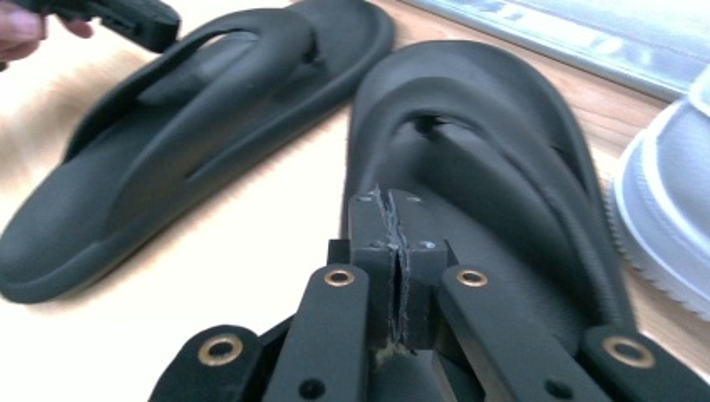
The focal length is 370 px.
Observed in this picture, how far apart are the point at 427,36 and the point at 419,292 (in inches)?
8.32

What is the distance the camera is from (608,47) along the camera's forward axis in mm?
197

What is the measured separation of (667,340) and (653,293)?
0.018 meters

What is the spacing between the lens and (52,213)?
21.5cm

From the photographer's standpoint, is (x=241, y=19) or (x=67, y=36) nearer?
(x=241, y=19)

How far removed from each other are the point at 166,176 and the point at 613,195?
0.208 meters

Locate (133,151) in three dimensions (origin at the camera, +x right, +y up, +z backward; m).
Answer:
(-0.137, 0.030, -0.224)

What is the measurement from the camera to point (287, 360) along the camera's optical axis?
5.1 centimetres

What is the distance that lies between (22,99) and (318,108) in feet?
1.031

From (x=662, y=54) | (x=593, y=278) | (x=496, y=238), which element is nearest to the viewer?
(x=593, y=278)

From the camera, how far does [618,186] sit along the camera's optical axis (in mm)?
143

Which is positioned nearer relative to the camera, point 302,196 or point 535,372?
point 535,372

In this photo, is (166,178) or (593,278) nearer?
(593,278)

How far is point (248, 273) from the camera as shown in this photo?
0.636 ft

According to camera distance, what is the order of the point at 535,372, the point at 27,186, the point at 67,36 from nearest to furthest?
the point at 535,372 < the point at 27,186 < the point at 67,36

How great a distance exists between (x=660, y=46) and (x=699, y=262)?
0.134 m

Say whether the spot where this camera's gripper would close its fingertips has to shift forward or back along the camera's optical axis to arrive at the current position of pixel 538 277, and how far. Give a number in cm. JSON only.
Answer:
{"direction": "forward", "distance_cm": 3.3}

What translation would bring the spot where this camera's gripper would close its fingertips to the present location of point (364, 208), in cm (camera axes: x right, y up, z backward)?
(-0.6, 0.4, 1.2)

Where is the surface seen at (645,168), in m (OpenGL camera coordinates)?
(0.103, 0.011, -0.128)

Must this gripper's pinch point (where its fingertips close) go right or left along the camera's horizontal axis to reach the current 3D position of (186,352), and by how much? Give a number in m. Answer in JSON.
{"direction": "left", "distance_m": 0.034}

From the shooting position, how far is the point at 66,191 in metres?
0.220

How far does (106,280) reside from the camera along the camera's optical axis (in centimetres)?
21.6

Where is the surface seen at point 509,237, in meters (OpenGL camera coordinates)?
(0.068, -0.016, -0.159)

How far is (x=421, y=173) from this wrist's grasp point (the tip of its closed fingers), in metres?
0.076

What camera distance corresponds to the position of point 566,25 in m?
0.211

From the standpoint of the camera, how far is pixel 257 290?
188 mm

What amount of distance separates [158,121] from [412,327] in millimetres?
217
